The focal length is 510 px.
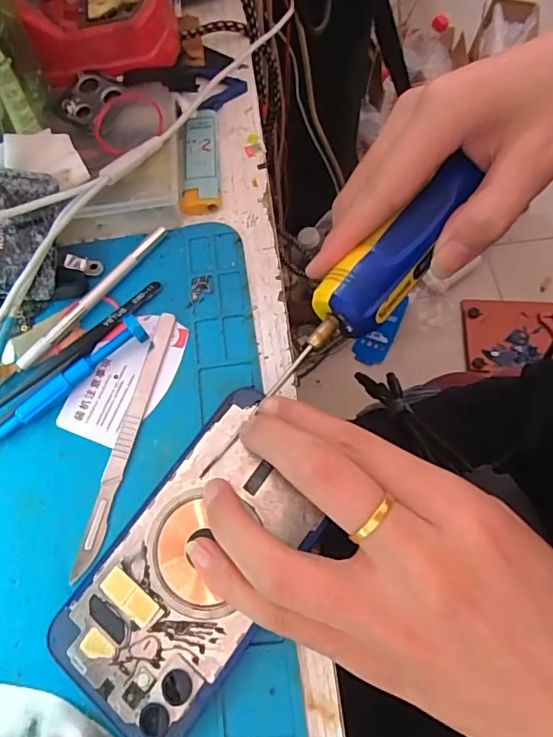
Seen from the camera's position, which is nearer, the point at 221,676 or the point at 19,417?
the point at 221,676

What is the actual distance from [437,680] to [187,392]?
0.503 feet

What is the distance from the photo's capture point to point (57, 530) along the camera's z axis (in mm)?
232

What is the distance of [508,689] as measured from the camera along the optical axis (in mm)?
185

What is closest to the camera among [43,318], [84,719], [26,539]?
[84,719]

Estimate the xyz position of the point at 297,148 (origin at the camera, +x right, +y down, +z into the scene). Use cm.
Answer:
(3.3, -41.1, 93.6)

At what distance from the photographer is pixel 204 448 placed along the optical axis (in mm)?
237

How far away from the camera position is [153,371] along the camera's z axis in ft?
0.85

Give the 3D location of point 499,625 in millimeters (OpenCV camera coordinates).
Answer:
(71, 83, 182)

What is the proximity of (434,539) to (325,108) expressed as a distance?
2.893 feet

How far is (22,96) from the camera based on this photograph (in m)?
0.25

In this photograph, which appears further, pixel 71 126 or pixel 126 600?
pixel 71 126

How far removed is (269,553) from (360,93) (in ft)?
2.94

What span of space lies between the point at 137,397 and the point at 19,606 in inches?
4.22

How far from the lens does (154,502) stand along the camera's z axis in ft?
0.75

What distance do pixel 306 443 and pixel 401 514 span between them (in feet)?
0.13

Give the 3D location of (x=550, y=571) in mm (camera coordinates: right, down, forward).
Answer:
(92, 69, 193)

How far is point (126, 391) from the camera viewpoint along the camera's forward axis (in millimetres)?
255

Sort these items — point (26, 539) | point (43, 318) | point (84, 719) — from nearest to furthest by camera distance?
point (84, 719), point (26, 539), point (43, 318)

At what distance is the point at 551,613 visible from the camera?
0.19 m

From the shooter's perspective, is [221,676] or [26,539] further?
[26,539]

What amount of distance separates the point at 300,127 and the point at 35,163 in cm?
72.9

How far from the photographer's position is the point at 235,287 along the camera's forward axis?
0.28 metres
